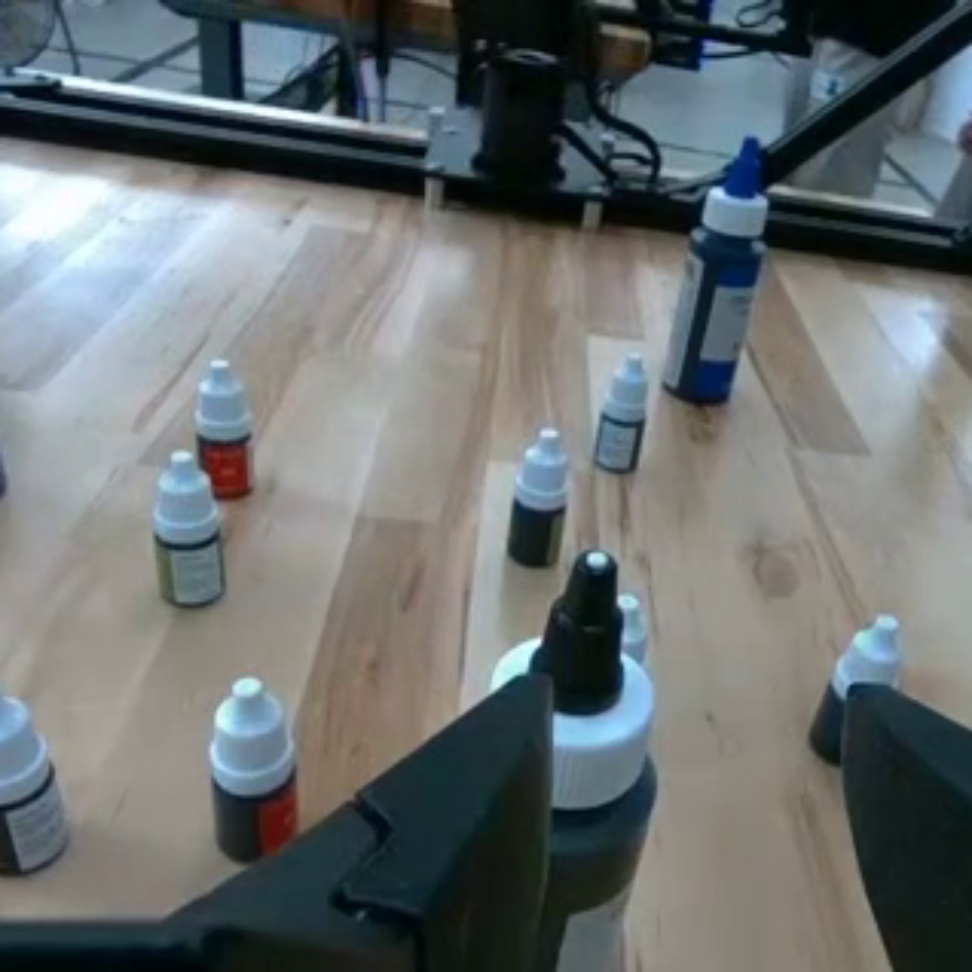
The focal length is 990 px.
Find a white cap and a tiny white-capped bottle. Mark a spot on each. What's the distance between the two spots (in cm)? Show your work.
White cap: pixel (249, 750), depth ≈ 21.3 cm
Tiny white-capped bottle: pixel (4, 793), depth ≈ 20.4 cm
Offset across the image ≈ 4.9 cm
Depth offset = 21.3 - 20.4 = 0.9 cm
Straight-line distance = √(offset across the image² + depth offset²) = √(4.9² + 0.9²) = 5.0 cm
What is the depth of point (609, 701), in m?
0.15
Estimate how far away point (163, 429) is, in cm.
38.2
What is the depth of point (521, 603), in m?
0.33
